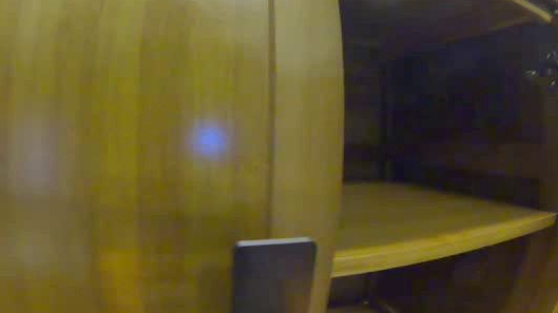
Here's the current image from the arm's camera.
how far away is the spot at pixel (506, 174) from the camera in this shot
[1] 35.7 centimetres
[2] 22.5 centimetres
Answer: [1] 35.7 centimetres
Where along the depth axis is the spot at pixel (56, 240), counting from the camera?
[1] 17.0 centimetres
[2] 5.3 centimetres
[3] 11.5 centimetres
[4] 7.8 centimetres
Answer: [3] 11.5 centimetres
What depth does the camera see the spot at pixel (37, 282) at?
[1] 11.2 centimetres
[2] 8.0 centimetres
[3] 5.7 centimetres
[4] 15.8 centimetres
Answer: [1] 11.2 centimetres
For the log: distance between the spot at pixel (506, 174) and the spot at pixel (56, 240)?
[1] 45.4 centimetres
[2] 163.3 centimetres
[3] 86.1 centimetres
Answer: [1] 45.4 centimetres
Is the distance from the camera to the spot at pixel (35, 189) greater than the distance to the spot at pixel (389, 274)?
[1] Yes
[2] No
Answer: [2] No
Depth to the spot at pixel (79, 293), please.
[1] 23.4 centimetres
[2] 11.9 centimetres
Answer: [2] 11.9 centimetres
